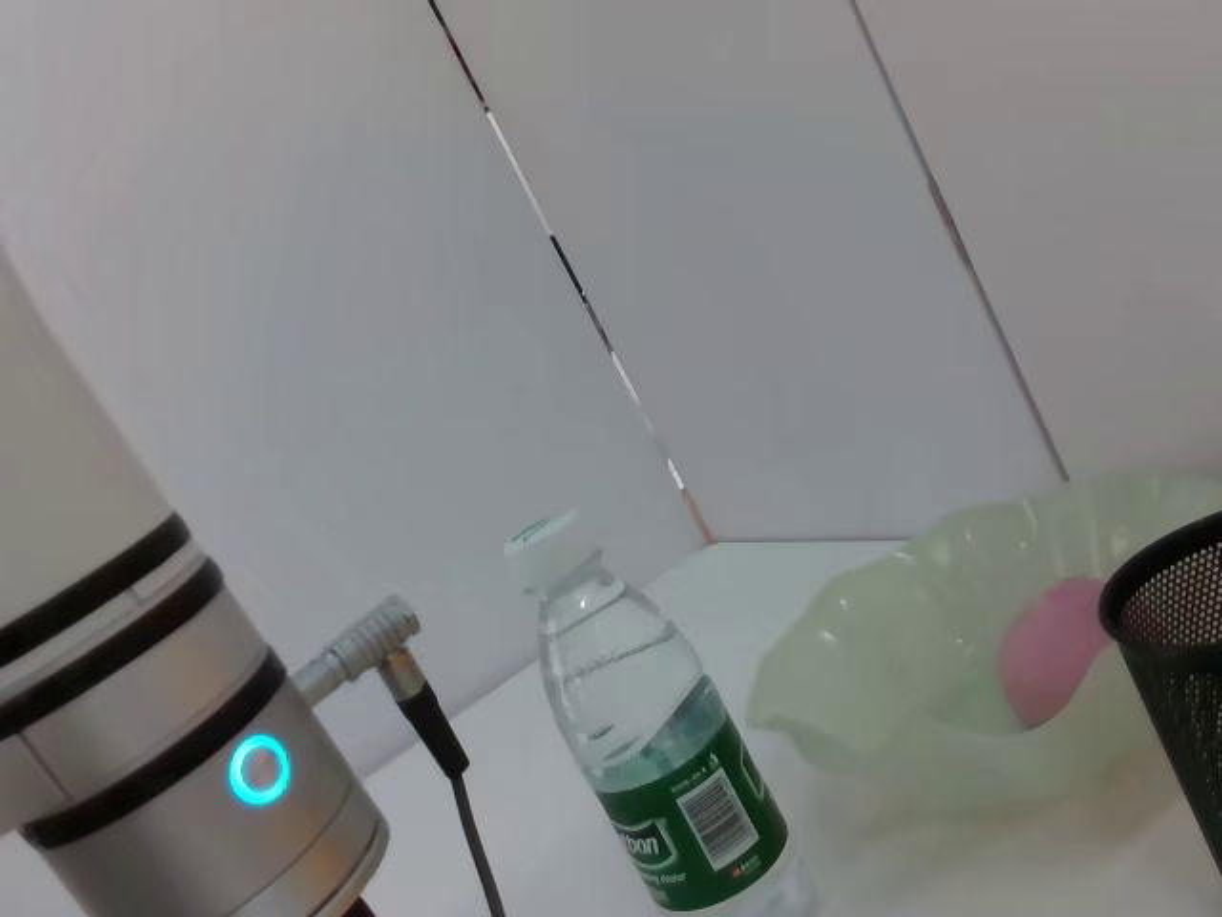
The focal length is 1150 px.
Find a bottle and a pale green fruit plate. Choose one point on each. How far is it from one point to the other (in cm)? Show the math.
Bottle: pixel (655, 744), depth ~ 41.6 cm
Pale green fruit plate: pixel (881, 682), depth ~ 53.9 cm
Offset in the image plane ~ 10.8 cm
Depth offset = 53.9 - 41.6 = 12.3 cm
Straight-line distance = sqrt(offset in the image plane**2 + depth offset**2) = sqrt(10.8**2 + 12.3**2) = 16.4 cm
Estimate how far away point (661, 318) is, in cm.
86.2
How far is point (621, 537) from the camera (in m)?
0.950
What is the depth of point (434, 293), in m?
0.889
